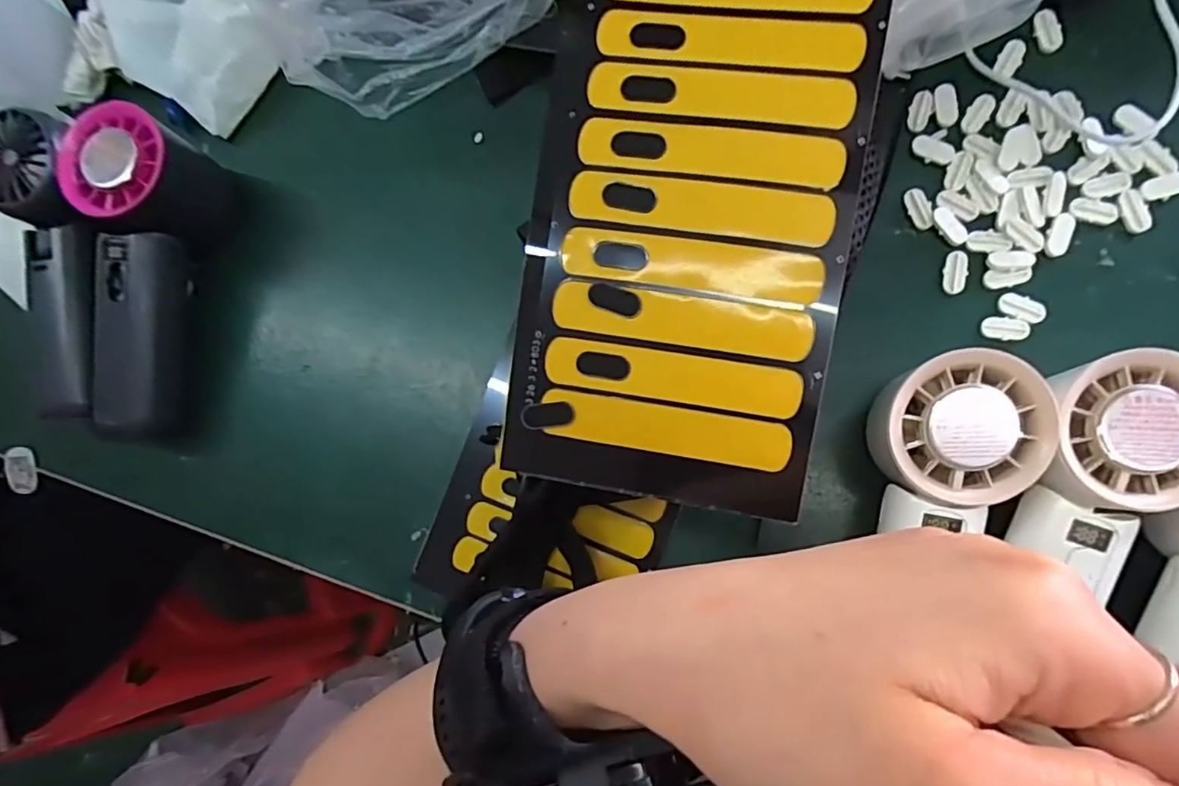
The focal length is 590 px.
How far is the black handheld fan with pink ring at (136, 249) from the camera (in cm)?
30.6
